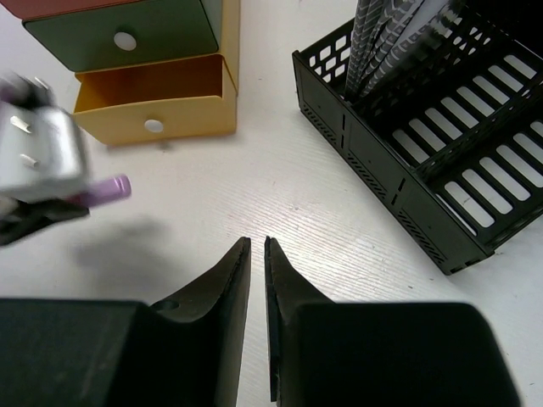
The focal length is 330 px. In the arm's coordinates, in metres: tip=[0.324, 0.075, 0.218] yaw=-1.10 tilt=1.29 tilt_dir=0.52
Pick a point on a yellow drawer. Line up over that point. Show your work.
Yellow drawer: at (144, 103)
Where the gripper would land: (297, 301)
Offset right in the picture ≈ -0.158 m
Offset up in the picture ≈ 0.204 m
Picture right, in the arm's axes = (cos(yaw), sin(yaw)) = (cos(-1.10), sin(-1.10)) = (0.454, -0.891)
Picture up, in the arm's axes = (-sin(yaw), cos(yaw)) = (0.891, 0.454)
Move = offset right × picture right + offset up × picture up = -0.158 × (0.454, -0.891) + 0.204 × (0.891, 0.454) = (0.110, 0.233) m
New position = tip + move = (0.324, 0.075) + (0.110, 0.233) = (0.434, 0.308) m
Distance to move = √(0.110² + 0.233²) = 0.258 m
Lined up to begin with (within 0.02 m)? 0.258 ≥ 0.02, so no
